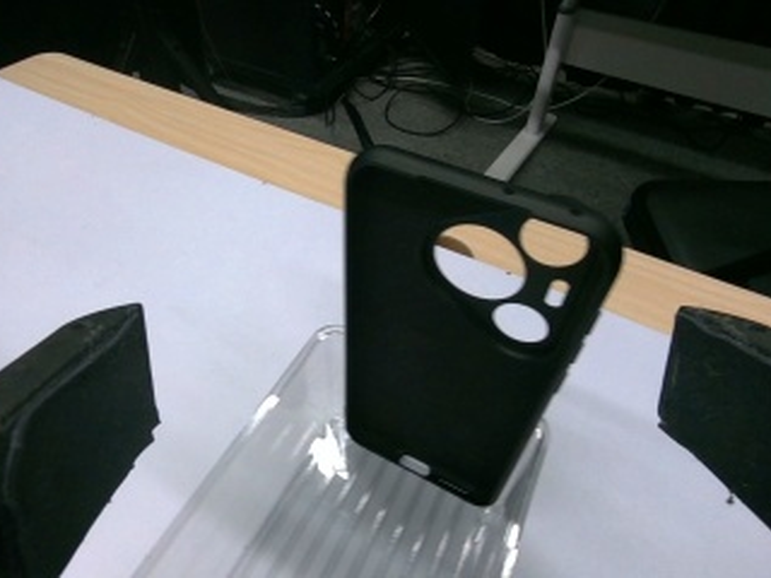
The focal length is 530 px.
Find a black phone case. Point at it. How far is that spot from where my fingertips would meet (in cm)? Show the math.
Where the fingertips would meet: pixel (399, 318), depth ≈ 11.2 cm
Black phone case: pixel (454, 384), depth ≈ 19.4 cm
Ahead = object depth - fingertip depth = 19.4 - 11.2 = 8.2 cm
Right of the fingertips ≈ 2.7 cm
Down from the fingertips ≈ 2.9 cm
Total distance = sqrt(ahead^2 + right^2 + down^2) = sqrt(8.2^2 + 2.7^2 + 2.9^2) = 9.1 cm
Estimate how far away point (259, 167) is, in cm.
46.2
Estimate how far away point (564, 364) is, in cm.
16.4
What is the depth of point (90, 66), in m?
0.586
